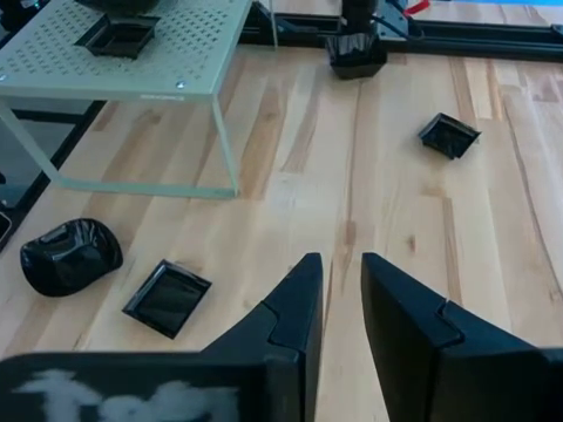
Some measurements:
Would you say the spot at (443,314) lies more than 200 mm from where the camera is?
Nope.
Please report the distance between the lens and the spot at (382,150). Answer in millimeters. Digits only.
487
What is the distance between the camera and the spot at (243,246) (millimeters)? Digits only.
419
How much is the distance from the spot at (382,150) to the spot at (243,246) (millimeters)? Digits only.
219
